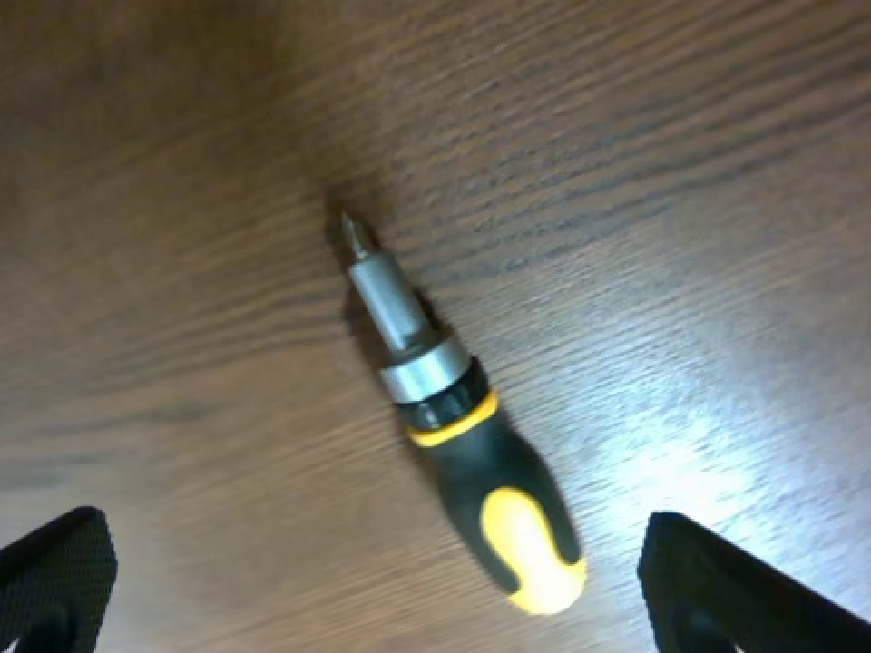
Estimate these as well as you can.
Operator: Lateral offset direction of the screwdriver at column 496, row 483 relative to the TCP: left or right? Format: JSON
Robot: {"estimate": "right"}
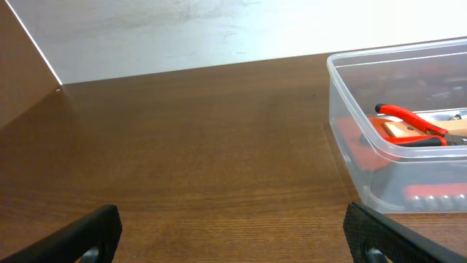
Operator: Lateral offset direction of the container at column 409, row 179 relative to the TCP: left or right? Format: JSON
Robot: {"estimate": "right"}
